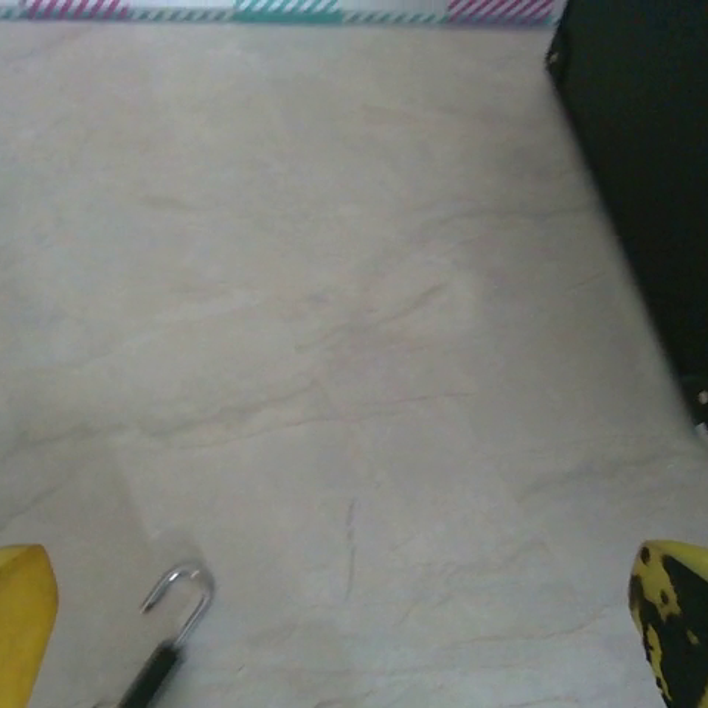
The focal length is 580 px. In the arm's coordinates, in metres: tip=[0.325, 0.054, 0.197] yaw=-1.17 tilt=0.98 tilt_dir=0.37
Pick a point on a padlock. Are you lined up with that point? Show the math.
Padlock: at (152, 674)
Where the gripper would land, going straight down: (325, 643)
Gap right in the picture ~ -0.072 m
Gap up in the picture ~ -0.012 m
Picture right, in the arm's axes = (cos(yaw), sin(yaw)) = (cos(-1.17), sin(-1.17)) = (0.390, -0.921)
Picture up, in the arm's axes = (-sin(yaw), cos(yaw)) = (0.921, 0.390)
Move = gap right * picture right + gap up * picture up = -0.072 * (0.390, -0.921) + (-0.012) * (0.921, 0.390) = (-0.039, 0.062) m
New position = tip + move = (0.325, 0.054) + (-0.039, 0.062) = (0.286, 0.116) m
Length of the move = sqrt((-0.039)**2 + 0.062**2) = 0.073 m
Lined up (within 0.02 m)? 0.073 >= 0.02, so no
